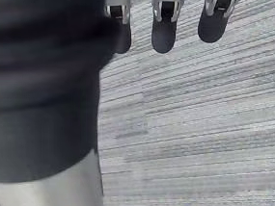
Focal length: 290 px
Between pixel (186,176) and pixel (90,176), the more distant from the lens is pixel (186,176).
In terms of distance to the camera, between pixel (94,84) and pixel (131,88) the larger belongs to pixel (131,88).
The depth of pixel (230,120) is 58 cm.
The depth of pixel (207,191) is 58 cm.
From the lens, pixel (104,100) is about 72 cm away.
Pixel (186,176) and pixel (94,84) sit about 57 cm from each other.
